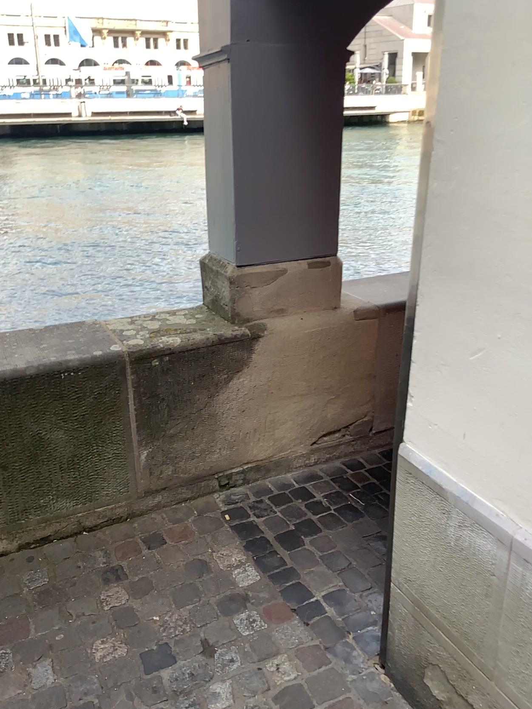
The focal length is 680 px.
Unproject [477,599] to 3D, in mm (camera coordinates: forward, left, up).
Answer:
(1469, -458, -533)

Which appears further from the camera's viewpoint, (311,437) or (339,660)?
(311,437)

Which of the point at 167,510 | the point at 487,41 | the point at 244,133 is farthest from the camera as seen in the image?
the point at 167,510

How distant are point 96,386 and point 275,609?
0.97 meters

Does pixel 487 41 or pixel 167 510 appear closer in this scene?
pixel 487 41

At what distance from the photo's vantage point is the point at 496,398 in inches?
53.1

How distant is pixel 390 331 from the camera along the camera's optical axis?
2913 mm

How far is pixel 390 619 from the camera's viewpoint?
182cm

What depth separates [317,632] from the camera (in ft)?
6.69

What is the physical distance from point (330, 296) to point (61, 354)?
1.09 metres

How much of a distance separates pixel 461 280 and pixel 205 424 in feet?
4.88

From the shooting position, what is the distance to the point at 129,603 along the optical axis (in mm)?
2188

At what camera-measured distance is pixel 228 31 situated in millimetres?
2322

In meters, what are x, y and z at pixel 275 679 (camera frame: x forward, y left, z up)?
(1.88, -0.03, -0.90)

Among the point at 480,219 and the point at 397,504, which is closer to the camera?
the point at 480,219

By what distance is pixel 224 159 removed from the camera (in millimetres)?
2496

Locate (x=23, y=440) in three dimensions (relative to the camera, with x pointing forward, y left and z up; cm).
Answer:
(233, 83, -29)

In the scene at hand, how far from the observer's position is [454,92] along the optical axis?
135cm

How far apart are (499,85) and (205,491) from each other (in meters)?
1.97

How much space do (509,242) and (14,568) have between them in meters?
1.98

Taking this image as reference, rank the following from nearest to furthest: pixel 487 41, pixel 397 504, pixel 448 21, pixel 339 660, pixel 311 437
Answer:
pixel 487 41 < pixel 448 21 < pixel 397 504 < pixel 339 660 < pixel 311 437

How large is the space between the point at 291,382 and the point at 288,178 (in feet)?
2.68

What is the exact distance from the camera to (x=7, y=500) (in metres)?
2.38
